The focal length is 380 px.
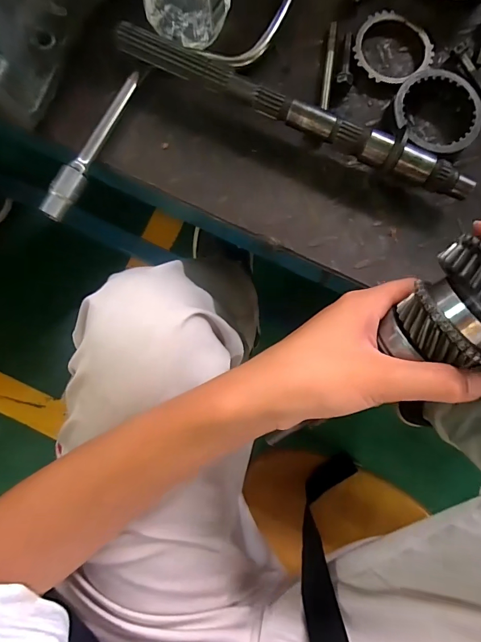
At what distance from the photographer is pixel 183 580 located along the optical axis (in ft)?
1.03

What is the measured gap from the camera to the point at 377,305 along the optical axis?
21.9 cm

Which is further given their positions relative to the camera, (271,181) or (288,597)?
(288,597)

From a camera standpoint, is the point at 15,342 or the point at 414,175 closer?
the point at 414,175

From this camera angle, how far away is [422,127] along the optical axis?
31.4cm

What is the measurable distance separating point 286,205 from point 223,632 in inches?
14.14

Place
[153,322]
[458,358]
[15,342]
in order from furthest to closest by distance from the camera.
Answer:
1. [15,342]
2. [153,322]
3. [458,358]

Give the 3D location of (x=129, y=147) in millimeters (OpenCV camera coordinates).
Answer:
(-87, -136, 298)

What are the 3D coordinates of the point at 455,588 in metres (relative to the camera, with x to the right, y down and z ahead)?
(0.174, 0.216, 0.307)

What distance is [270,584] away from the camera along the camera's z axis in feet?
1.29

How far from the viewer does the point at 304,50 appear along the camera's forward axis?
1.041ft

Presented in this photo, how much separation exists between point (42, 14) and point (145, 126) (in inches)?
3.85

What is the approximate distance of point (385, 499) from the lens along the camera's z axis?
53.3cm

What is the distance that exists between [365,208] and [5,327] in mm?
1026

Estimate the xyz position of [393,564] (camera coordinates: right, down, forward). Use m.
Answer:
(0.140, 0.222, 0.348)

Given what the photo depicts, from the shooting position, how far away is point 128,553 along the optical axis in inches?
11.57

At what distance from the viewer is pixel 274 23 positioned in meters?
0.32

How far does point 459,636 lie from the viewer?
29.6 cm

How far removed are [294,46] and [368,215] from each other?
0.511ft

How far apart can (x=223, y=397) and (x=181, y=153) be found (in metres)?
0.20

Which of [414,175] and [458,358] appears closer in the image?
[458,358]

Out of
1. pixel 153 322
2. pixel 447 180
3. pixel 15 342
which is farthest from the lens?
pixel 15 342

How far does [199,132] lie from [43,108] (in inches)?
4.57
